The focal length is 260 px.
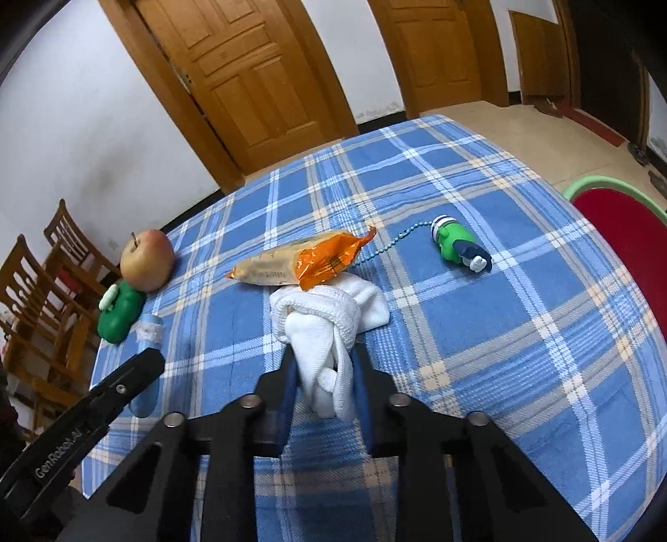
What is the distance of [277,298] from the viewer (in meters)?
0.121

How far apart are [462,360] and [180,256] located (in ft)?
0.992

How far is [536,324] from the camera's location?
0.100m

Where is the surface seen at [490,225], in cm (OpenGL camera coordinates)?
(10.8, 4.0, -14.4)

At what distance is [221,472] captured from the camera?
46mm

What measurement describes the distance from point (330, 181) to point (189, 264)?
0.568ft

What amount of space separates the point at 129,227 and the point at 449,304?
86.46 inches

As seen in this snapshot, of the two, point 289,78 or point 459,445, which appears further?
point 289,78

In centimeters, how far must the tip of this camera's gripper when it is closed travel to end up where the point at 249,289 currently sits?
9.3

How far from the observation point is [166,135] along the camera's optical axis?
1157 millimetres

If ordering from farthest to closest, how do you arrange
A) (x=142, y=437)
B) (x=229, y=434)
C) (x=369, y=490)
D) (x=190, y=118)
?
(x=190, y=118), (x=142, y=437), (x=369, y=490), (x=229, y=434)

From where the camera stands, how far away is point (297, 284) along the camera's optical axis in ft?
0.390

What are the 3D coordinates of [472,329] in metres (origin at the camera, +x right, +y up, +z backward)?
(0.073, -0.022, -0.114)

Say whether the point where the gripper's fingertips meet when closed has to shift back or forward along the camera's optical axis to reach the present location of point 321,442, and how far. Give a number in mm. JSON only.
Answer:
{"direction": "back", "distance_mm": 20}

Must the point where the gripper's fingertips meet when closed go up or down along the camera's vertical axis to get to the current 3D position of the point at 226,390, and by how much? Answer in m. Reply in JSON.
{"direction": "down", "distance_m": 0.030}

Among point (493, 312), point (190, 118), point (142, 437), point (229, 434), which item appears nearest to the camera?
point (229, 434)

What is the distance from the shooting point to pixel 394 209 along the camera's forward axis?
0.183 m

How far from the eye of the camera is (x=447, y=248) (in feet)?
0.430

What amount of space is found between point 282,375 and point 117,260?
2459 millimetres

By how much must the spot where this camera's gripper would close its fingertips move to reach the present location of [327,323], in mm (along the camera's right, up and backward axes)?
(-1, 21, 22)

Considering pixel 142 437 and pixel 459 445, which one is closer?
pixel 459 445

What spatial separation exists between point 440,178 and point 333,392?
0.186 meters

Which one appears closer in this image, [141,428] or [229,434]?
[229,434]

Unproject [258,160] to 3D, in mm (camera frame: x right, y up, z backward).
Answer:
(-517, 928, -1707)

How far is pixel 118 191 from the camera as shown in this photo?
4.255ft

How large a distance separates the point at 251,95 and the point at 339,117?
625 millimetres

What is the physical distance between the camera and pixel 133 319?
0.771 feet
